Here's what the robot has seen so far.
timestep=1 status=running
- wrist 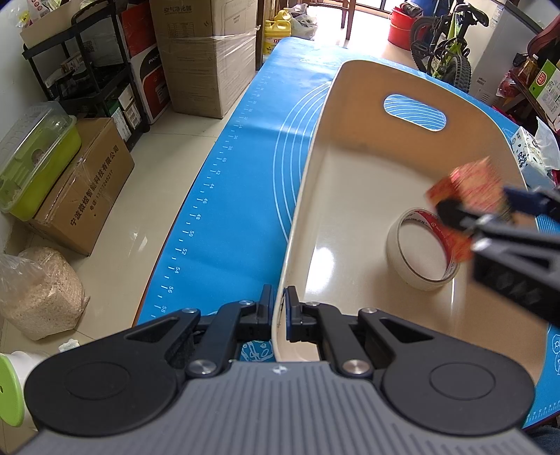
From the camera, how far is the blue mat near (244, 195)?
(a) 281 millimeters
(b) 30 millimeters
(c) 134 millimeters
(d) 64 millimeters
(a)
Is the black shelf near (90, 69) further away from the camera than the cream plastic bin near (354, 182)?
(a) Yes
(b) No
(a)
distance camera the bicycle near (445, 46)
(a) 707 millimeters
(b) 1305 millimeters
(a)
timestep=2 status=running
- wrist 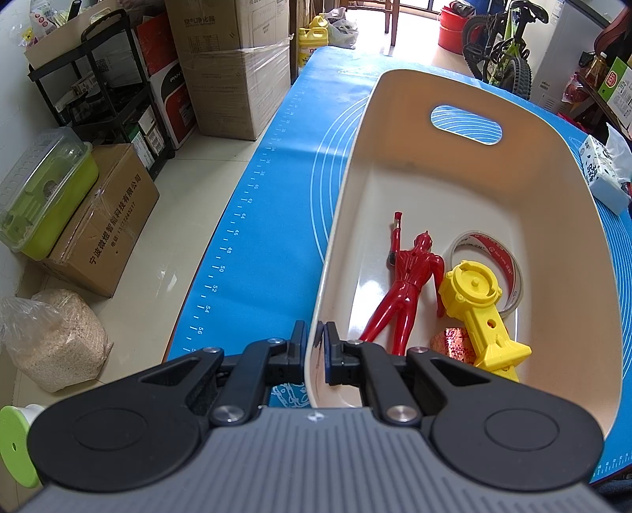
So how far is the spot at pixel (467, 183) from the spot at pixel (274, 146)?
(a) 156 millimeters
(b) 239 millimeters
(b)
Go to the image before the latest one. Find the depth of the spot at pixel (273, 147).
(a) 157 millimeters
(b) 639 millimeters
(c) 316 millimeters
(c)
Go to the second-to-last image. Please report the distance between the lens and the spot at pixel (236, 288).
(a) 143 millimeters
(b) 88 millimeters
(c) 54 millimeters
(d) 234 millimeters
(d)
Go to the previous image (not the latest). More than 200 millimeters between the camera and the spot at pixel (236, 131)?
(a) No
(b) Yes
(b)
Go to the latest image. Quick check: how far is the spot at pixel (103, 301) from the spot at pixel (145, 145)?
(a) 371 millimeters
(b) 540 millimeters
(b)
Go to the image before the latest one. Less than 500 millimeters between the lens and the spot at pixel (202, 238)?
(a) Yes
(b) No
(a)
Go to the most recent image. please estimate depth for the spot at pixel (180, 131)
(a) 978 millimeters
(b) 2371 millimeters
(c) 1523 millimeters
(a)
